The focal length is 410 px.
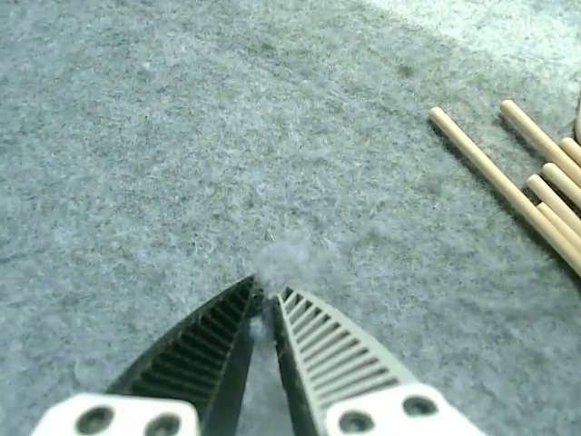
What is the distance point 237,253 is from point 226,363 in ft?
0.246

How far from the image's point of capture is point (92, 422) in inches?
2.83

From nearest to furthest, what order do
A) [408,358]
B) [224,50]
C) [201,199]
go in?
[408,358] → [201,199] → [224,50]

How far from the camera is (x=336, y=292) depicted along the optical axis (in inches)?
6.33

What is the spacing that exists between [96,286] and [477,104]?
183mm

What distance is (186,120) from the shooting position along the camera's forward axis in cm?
18.7

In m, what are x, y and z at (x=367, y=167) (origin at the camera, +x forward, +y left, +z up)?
(0.179, -0.033, 0.022)

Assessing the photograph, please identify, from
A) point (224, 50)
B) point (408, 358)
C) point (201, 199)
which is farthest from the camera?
point (224, 50)

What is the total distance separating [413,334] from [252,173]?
0.092 metres

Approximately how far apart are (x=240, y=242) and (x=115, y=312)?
2.13 inches

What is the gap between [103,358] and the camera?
0.152 meters

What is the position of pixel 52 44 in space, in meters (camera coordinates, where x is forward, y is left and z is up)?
(0.201, 0.117, 0.085)

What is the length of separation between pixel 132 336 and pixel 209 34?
145 mm

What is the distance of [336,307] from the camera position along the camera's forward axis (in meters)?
0.159

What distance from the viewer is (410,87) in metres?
0.193

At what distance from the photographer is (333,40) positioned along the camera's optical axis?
0.203 m

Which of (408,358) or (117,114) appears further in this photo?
(117,114)

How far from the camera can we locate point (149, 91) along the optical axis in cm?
19.2

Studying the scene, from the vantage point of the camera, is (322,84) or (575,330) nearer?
(575,330)

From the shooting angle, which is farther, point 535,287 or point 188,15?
point 188,15

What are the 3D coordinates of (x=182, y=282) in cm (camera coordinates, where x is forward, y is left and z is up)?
(16.2, 4.3, -2.6)

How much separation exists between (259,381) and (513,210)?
12.5cm

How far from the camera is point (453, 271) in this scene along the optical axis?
0.539ft
